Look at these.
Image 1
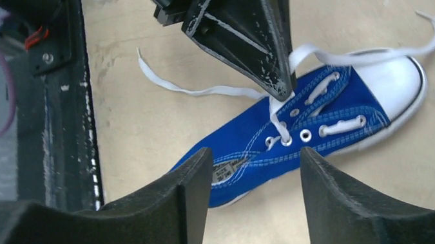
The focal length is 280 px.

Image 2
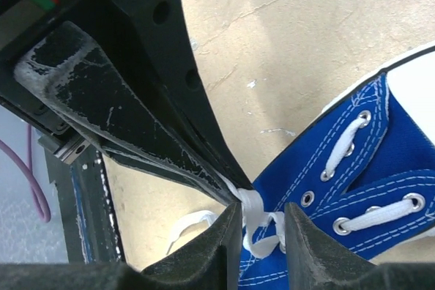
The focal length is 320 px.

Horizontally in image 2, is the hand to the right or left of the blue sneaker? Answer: Left
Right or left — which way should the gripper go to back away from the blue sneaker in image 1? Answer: Left
